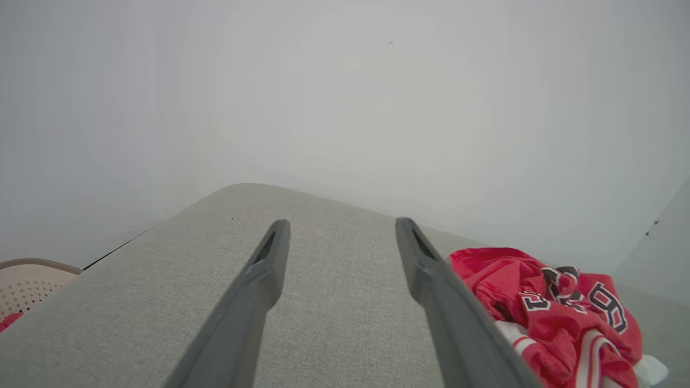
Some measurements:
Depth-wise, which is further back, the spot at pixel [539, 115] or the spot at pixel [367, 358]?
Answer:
I'd go with the spot at pixel [539, 115].
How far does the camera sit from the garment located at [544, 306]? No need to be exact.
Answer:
250 mm from the camera.
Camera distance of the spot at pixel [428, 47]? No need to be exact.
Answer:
Looks like 561 mm.
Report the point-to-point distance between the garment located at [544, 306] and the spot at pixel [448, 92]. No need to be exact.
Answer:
472 mm
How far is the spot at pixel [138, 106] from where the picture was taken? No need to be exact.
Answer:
The depth is 668 mm.
